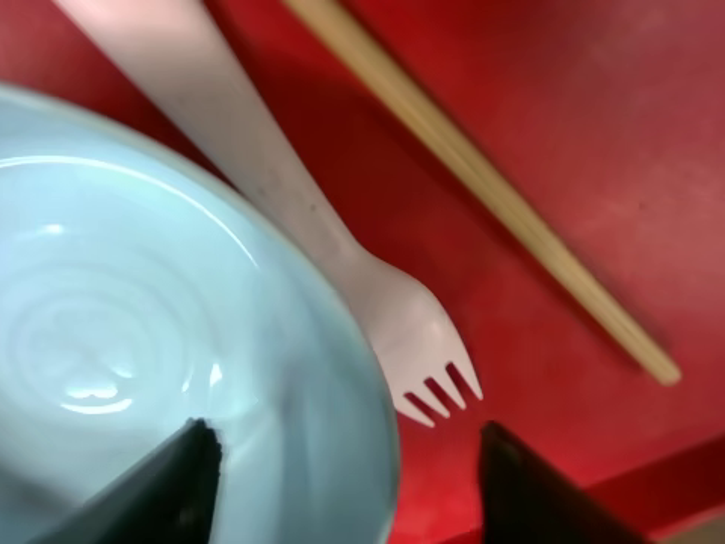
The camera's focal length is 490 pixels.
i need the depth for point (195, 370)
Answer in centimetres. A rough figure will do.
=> The depth is 11 centimetres.
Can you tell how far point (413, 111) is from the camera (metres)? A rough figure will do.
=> Looks like 0.10 metres.
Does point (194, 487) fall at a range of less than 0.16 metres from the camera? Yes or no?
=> yes
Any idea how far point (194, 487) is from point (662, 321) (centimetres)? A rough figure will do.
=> Straight line: 13 centimetres.
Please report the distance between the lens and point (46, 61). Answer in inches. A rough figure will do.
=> 3 inches, roughly.
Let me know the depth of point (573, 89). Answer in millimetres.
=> 110 millimetres, roughly.
